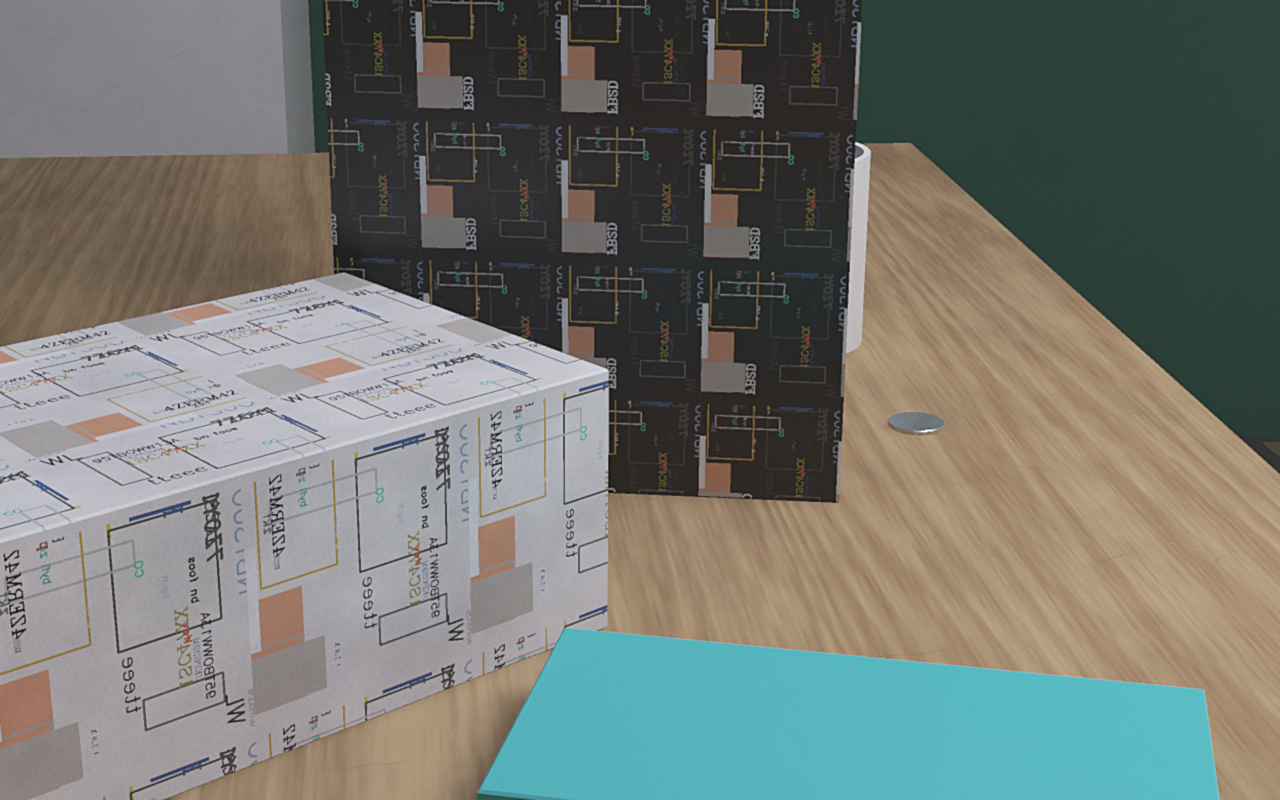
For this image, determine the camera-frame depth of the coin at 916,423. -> 87.2 centimeters.
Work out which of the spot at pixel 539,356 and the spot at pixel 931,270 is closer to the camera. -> The spot at pixel 539,356.
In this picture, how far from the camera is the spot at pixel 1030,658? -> 66.8 centimeters.
